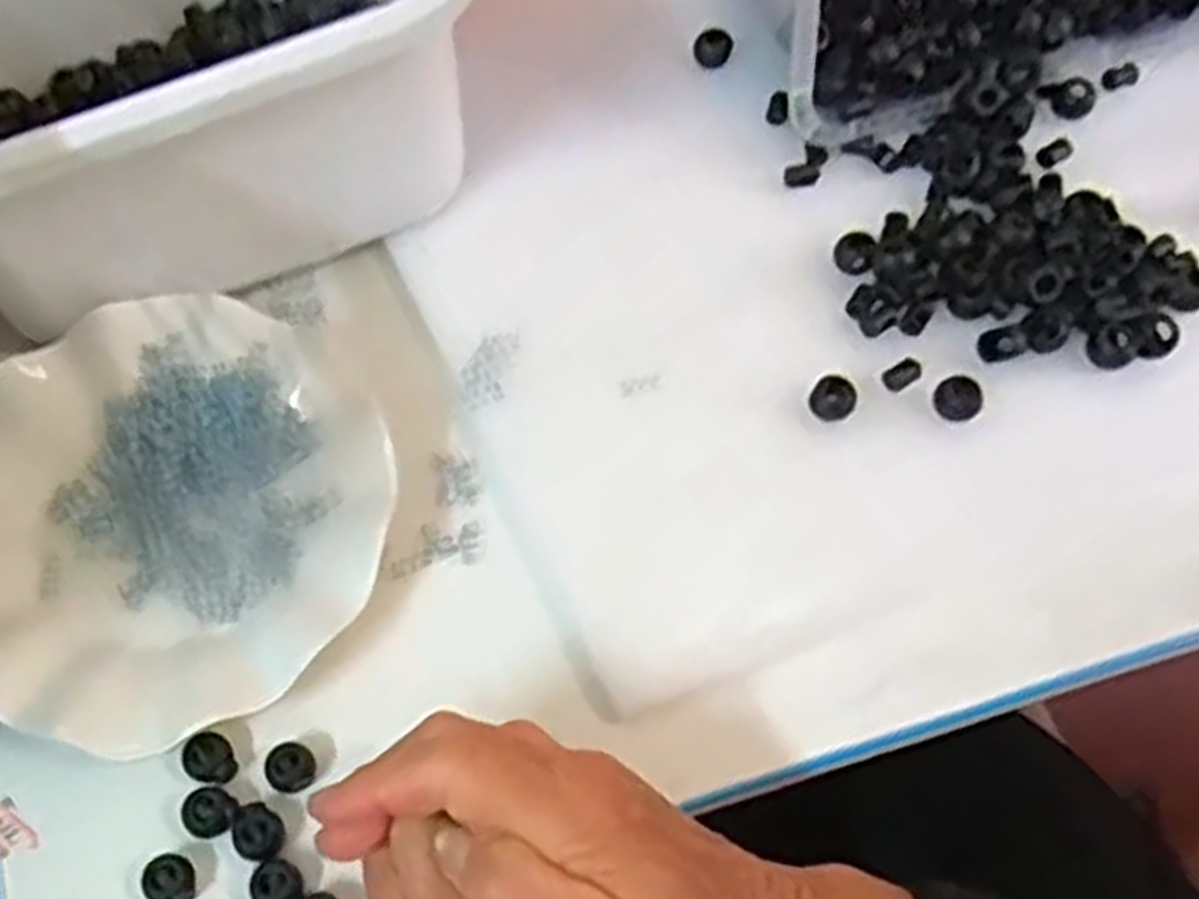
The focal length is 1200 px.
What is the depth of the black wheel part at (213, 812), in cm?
41.5
